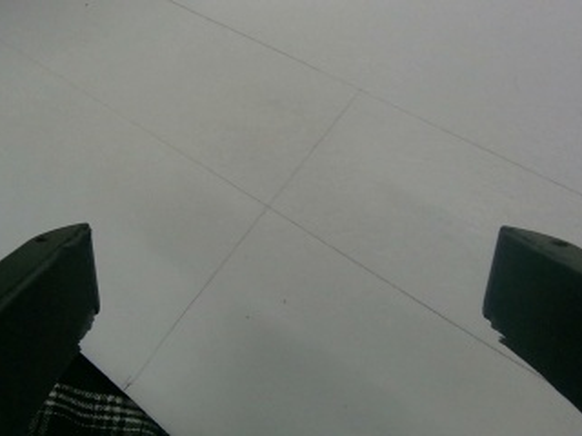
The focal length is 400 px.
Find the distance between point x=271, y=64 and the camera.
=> 9.7 in from the camera.
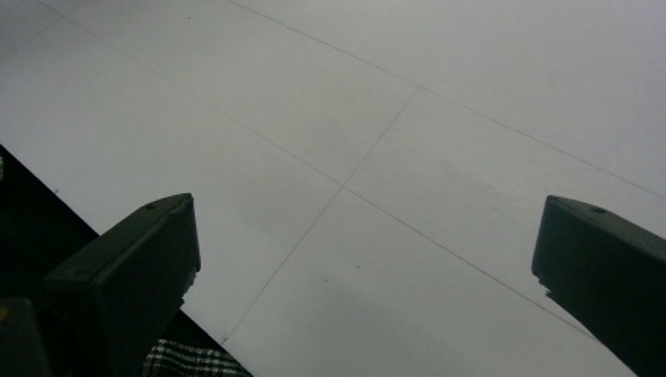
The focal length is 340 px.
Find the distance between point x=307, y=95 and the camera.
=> 9.6 in from the camera.
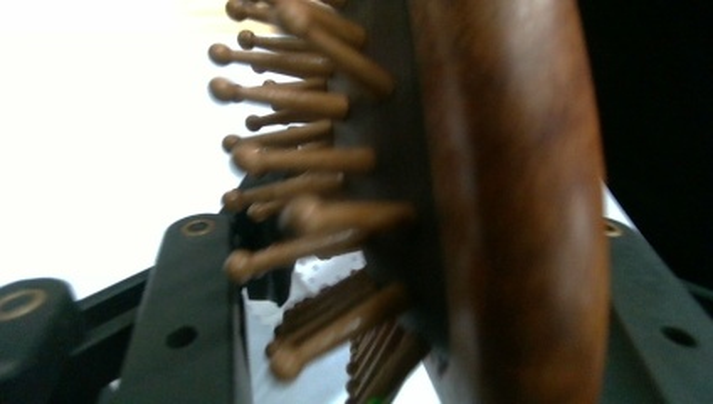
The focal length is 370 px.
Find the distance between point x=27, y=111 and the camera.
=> 7.3 in from the camera.
